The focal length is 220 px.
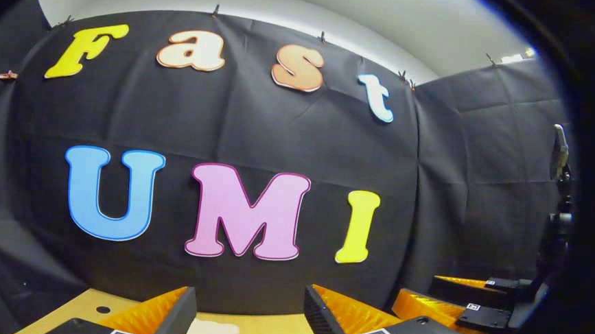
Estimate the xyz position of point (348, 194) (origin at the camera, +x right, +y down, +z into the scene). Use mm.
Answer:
(186, 106, 774)

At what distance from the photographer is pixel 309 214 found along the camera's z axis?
27.79 inches

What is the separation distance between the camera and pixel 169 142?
0.573m

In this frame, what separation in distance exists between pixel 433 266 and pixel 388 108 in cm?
84.3

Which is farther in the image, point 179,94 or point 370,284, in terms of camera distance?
point 370,284

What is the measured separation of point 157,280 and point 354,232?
0.713m

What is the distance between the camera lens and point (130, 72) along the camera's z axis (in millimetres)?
537

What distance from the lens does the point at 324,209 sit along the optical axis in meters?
0.728

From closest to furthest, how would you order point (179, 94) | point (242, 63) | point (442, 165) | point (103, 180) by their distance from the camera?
point (103, 180)
point (179, 94)
point (242, 63)
point (442, 165)

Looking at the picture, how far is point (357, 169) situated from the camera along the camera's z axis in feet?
2.659

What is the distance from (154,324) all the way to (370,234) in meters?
0.836

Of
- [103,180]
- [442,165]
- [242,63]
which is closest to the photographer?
[103,180]

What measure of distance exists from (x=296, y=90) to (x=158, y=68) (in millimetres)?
508

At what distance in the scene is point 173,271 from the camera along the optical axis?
0.540 m

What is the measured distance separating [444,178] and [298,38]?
99.0 cm

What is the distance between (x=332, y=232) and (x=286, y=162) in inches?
12.32

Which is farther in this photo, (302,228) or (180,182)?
(302,228)

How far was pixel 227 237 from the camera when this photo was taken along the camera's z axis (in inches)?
23.49

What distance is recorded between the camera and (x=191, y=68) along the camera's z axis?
0.639m

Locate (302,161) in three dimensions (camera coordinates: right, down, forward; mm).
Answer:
(16, -21, 728)

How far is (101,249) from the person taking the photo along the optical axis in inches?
17.80

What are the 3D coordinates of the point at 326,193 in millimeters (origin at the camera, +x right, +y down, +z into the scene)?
(98, 97, 740)
